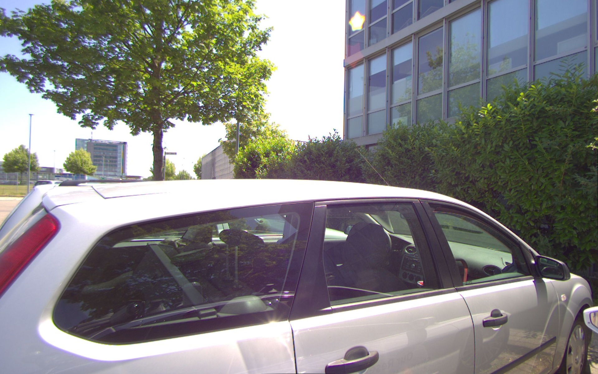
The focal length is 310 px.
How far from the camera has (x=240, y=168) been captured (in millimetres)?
12893

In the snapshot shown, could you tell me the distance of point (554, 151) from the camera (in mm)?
4219

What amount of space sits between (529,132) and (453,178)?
131 cm

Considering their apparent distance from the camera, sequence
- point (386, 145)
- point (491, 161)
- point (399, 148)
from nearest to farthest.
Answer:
1. point (491, 161)
2. point (399, 148)
3. point (386, 145)

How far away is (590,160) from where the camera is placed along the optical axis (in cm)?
418

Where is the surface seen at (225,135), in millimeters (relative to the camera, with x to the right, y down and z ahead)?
(-5030, -3424, 20382)

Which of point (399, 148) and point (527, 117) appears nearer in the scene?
point (527, 117)

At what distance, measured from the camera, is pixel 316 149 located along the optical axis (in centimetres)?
944

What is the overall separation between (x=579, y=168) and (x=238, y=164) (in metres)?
11.0

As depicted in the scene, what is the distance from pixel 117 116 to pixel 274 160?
5372 mm

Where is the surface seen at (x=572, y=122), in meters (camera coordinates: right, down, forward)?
(3.77, -0.89, 4.26)

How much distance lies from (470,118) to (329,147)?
4.37m

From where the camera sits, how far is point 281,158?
11880mm

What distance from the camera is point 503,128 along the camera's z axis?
4.84m

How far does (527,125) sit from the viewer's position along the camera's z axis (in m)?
4.67

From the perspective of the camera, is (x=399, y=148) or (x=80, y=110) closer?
(x=399, y=148)

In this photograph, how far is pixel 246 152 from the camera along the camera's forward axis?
43.7 feet

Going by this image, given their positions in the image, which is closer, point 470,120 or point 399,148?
point 470,120

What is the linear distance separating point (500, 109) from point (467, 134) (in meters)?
0.65

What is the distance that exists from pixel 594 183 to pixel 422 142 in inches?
139

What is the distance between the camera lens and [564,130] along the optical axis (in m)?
4.21

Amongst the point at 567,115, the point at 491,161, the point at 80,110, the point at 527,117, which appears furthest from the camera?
the point at 80,110

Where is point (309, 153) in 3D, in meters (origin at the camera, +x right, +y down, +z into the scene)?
(0.24, -1.07, 9.54)
